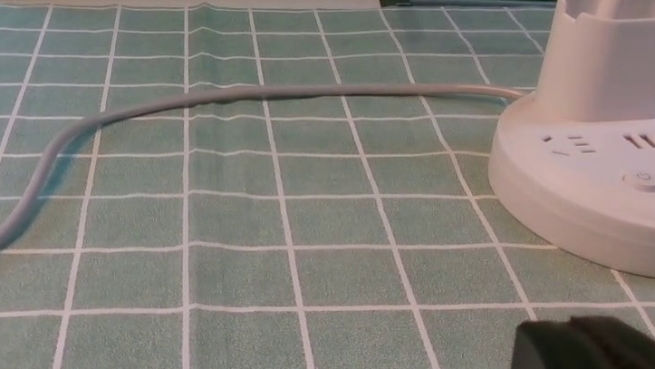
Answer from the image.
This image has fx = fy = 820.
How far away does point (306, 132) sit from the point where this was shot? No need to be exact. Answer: 47 centimetres.
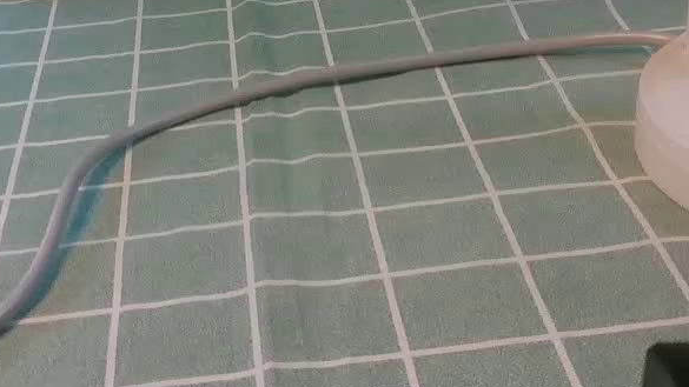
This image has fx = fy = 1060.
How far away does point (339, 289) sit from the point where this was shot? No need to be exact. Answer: 38 centimetres.
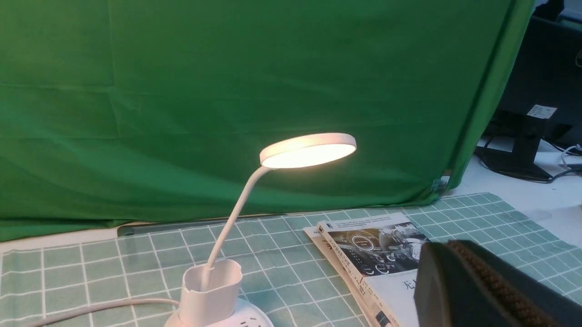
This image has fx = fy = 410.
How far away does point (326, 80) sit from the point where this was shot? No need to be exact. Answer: 65 centimetres.
